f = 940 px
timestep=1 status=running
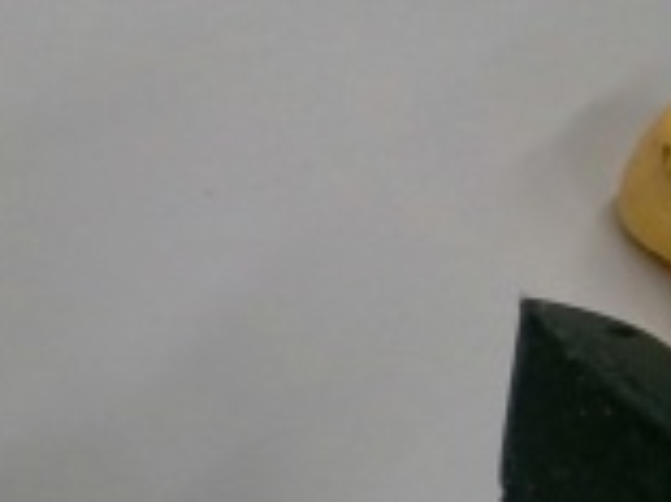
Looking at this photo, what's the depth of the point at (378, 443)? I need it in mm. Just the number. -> 176
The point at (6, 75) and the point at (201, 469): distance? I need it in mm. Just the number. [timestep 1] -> 106
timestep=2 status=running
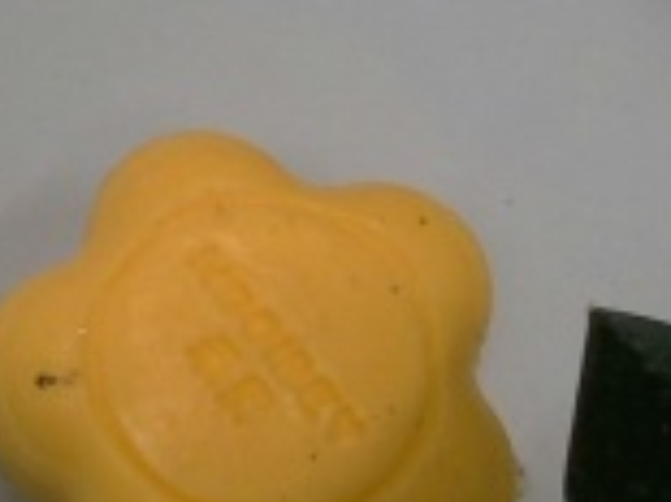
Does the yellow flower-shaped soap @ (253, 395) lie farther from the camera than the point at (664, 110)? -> No.
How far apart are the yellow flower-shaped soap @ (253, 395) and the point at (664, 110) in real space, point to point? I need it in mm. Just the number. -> 104
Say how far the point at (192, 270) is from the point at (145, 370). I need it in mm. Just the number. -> 13
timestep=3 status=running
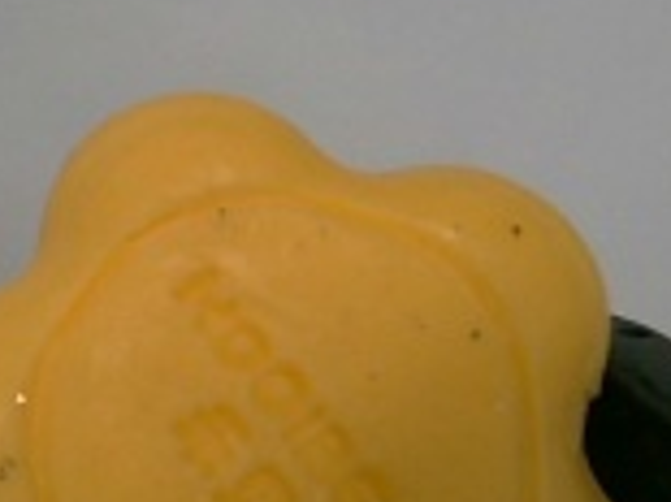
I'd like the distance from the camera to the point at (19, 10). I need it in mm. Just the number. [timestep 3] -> 162
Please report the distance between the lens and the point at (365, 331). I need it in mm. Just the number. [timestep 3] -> 69
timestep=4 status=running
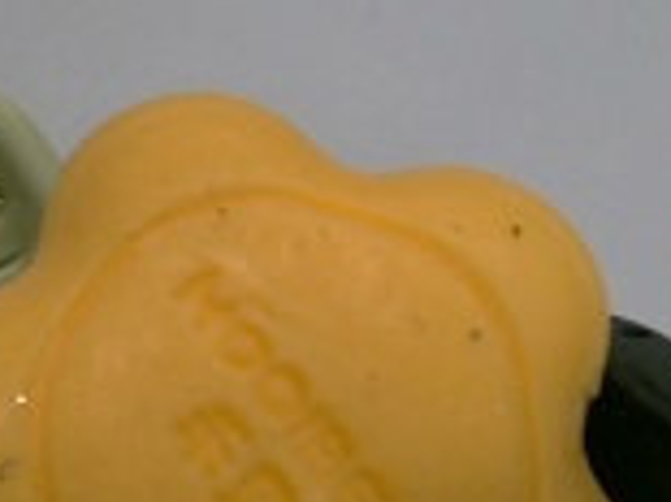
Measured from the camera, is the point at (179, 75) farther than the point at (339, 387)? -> Yes.
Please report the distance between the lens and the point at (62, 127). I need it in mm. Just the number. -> 211
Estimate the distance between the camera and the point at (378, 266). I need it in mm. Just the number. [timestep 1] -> 200
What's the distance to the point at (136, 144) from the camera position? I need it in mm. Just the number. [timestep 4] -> 77
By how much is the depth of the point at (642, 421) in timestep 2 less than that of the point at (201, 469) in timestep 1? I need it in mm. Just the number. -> 73
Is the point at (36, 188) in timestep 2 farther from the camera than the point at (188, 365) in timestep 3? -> Yes.
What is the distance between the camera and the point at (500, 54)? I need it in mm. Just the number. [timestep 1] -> 246
